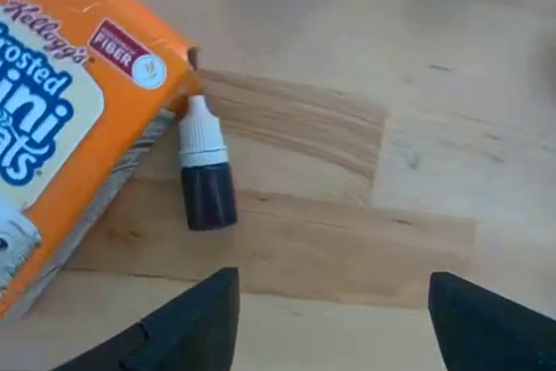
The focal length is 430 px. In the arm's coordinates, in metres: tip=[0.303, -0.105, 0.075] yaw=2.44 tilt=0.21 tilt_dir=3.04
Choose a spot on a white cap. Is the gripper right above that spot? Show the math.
White cap: at (202, 134)
Spot straight below the gripper: (293, 221)
Gap right in the image ≈ -0.034 m
Gap up in the image ≈ 0.035 m
Image right, in the arm's axes = (cos(yaw), sin(yaw)) = (cos(2.44), sin(2.44)) = (-0.764, 0.645)
Image up, in the arm's axes = (-sin(yaw), cos(yaw)) = (-0.645, -0.764)
Move = gap right · image right + gap up · image up = -0.034 · (-0.764, 0.645) + 0.035 · (-0.645, -0.764) = (0.003, -0.049) m
Target = tip + move = (0.303, -0.105) + (0.003, -0.049) = (0.306, -0.154) m
Distance to move = √(0.003² + (-0.049)²) = 0.049 m
Lined up (within 0.02 m)? 0.049 ≥ 0.02, so no
